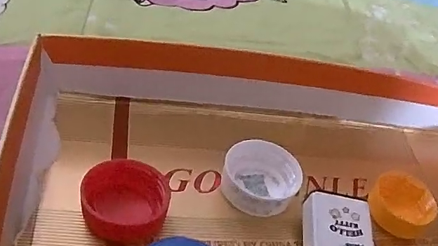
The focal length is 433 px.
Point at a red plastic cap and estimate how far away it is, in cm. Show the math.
Pixel: (124, 198)
Edge pixels: (86, 226), (164, 177)
Size in the image = sqrt((164 - 86)^2 + (226 - 177)^2) = 92 px
Physical size ≈ 3.2 cm
Depth = focal length * physical size / size in the image = 433 * 3.2 / 92 = 15.1 cm
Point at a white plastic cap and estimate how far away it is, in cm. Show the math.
Pixel: (264, 177)
Edge pixels: (222, 169), (300, 188)
Size in the image = sqrt((300 - 222)^2 + (188 - 169)^2) = 80 px
Physical size ≈ 3.1 cm
Depth = focal length * physical size / size in the image = 433 * 3.1 / 80 = 16.8 cm
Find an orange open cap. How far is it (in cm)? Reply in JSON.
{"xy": [404, 202], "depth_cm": 16.5}
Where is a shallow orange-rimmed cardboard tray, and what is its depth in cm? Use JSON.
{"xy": [297, 72], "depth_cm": 18.3}
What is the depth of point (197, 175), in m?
0.169
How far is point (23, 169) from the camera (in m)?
0.145
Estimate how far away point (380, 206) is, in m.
0.161
